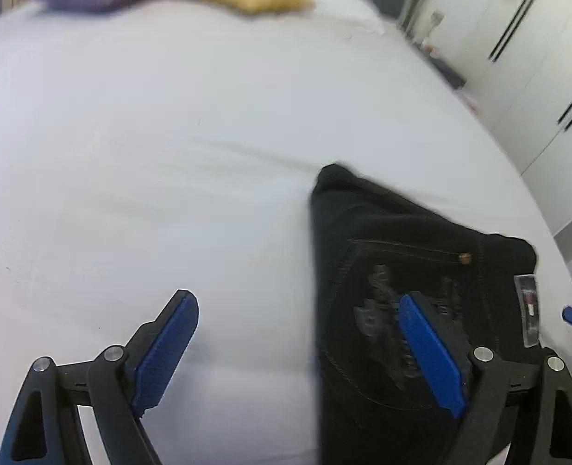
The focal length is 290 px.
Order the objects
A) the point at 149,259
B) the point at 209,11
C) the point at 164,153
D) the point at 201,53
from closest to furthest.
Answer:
the point at 149,259
the point at 164,153
the point at 201,53
the point at 209,11

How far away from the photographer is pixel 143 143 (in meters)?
0.23

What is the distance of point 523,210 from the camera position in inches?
18.11

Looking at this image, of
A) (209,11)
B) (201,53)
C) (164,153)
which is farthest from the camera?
(209,11)

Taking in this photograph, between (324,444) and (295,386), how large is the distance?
0.04m

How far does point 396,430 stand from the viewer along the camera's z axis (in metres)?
0.14

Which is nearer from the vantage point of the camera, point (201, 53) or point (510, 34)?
point (201, 53)

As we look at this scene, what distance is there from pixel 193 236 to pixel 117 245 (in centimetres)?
5.6

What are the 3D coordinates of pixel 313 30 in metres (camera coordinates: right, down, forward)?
(0.071, -0.556, 0.659)

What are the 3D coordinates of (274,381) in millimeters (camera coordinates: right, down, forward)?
(-8, 90, 159)

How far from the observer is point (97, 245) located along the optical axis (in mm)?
170

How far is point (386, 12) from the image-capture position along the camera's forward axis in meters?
1.41

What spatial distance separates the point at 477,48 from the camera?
1534 mm

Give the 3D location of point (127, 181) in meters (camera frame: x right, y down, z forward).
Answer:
(-0.128, -0.040, 0.207)

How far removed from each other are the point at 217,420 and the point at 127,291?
3.75 inches

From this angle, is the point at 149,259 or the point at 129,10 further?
the point at 129,10

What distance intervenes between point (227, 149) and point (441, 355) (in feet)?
0.80

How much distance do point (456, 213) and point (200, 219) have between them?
1.039ft

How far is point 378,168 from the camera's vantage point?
12.98 inches

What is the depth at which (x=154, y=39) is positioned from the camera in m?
0.37

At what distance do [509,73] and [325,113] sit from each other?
192.7 centimetres

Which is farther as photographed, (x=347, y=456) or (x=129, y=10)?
(x=129, y=10)

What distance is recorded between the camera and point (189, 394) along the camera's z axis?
139 millimetres
